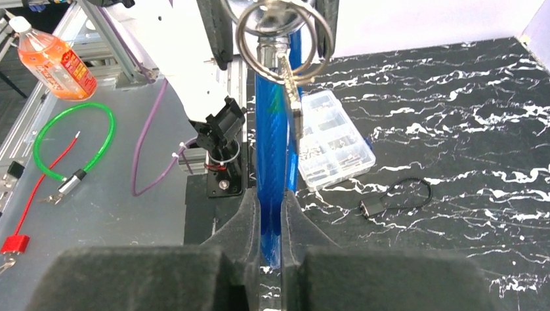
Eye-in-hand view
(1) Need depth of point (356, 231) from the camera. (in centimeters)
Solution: 48.7
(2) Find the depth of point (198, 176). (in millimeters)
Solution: 578
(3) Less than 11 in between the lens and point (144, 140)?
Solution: No
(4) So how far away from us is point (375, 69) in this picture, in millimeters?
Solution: 706
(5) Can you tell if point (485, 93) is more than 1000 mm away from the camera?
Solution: No
